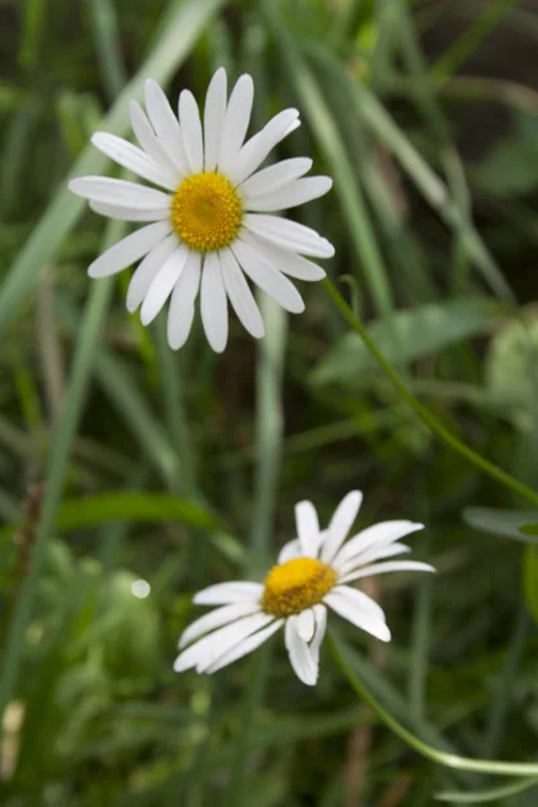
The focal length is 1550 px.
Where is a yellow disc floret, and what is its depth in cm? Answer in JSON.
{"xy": [206, 211], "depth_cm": 26.9}
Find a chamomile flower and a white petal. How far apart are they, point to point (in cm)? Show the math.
Chamomile flower: pixel (206, 210), depth ≈ 26.9 cm
White petal: pixel (214, 119), depth ≈ 26.4 cm
Offset in the image plane ≈ 1.5 cm
Depth offset = 26.9 - 26.4 = 0.5 cm
Distance = sqrt(offset in the image plane^2 + depth offset^2) = sqrt(1.5^2 + 0.5^2) = 1.6 cm
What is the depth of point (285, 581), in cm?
28.2
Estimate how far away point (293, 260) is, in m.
0.260
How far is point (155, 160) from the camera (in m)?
0.268
